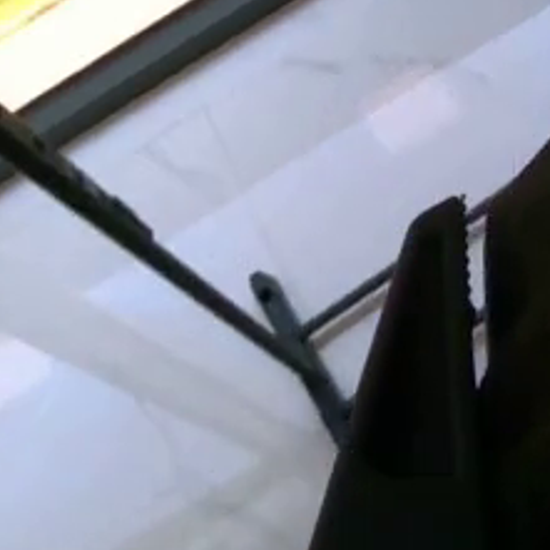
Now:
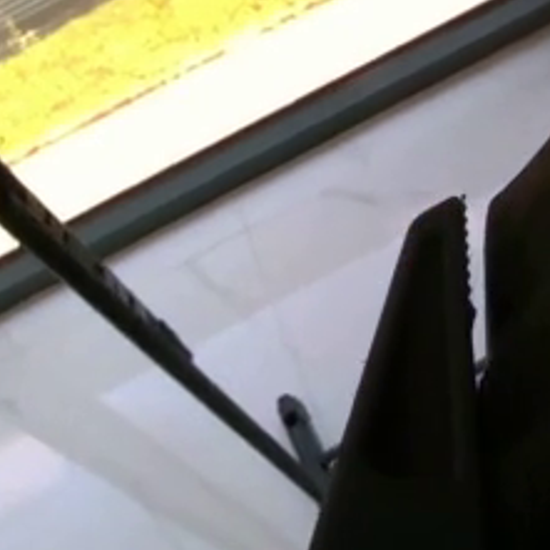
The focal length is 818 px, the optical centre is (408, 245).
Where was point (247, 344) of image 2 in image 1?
[223, 235]
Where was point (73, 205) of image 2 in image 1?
[21, 96]
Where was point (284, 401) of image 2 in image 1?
[257, 278]
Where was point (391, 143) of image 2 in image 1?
[350, 7]
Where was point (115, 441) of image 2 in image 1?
[91, 332]
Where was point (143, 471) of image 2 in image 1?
[122, 359]
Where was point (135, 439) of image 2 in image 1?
[111, 328]
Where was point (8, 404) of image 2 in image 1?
out of view
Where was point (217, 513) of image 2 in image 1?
[201, 394]
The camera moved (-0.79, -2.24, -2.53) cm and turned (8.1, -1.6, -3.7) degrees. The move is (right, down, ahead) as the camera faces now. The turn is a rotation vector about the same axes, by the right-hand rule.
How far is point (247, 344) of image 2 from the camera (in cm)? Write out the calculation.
In image 1: (223, 235)
Lens distortion: small
Without the rotation = (223, 235) rotated by (-8.1, 1.6, 3.7) degrees = (243, 340)
Disparity in x = 243 - 247 = -4 px, too small to triangulate
Estimated depth ≈ 110.0 cm
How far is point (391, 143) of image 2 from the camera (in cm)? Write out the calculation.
In image 1: (350, 7)
Lens distortion: small
Without the rotation = (350, 7) rotated by (-8.1, 1.6, 3.7) degrees = (386, 126)
Disparity in y = 126 - 143 = -17 px
Pixels from centre = 126 - 245 = -119 px
Depth = (focal length * move down - pixels from centre * move ahead) / disparity = (818 * (-2.24) - (-119) * (-2.53)) / (-17) = (-1832.32 - 301.07) / (-17) = -2133.39 / (-17) = 125.5 cm
